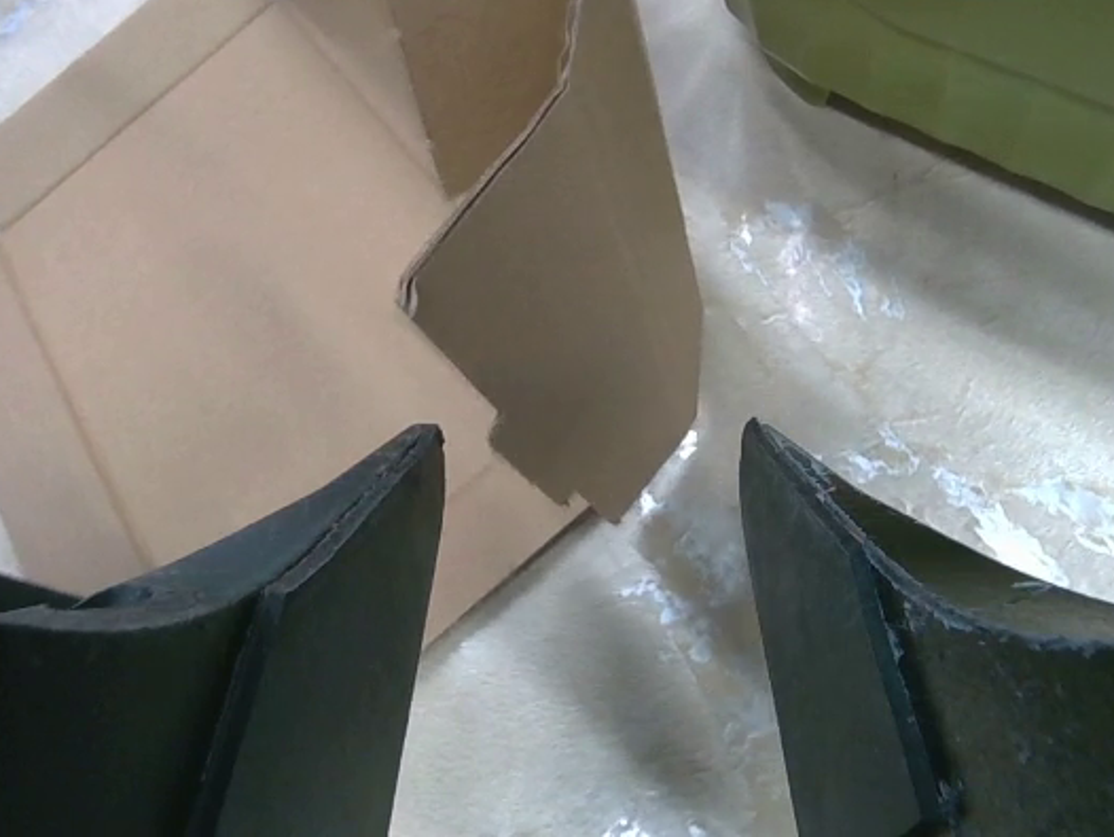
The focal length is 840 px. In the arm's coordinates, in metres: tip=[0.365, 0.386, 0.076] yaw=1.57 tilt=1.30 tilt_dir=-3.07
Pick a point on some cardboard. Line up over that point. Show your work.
Cardboard: at (346, 210)
Spot straight below the gripper: (634, 490)
Offset right in the image ≈ -0.092 m
Offset up in the image ≈ 0.096 m
Image right, in the arm's axes = (cos(yaw), sin(yaw)) = (cos(1.57), sin(1.57)) = (0.001, 1.000)
Image up, in the arm's axes = (-sin(yaw), cos(yaw)) = (-1.000, 0.001)
Move = offset right × image right + offset up × image up = -0.092 × (0.001, 1.000) + 0.096 × (-1.000, 0.001) = (-0.096, -0.092) m
Target = tip + move = (0.365, 0.386) + (-0.096, -0.092) = (0.269, 0.294) m
Length of the move = √((-0.096)² + (-0.092)²) = 0.133 m
Lined up before the move (within 0.02 m)? 0.133 ≥ 0.02, so no
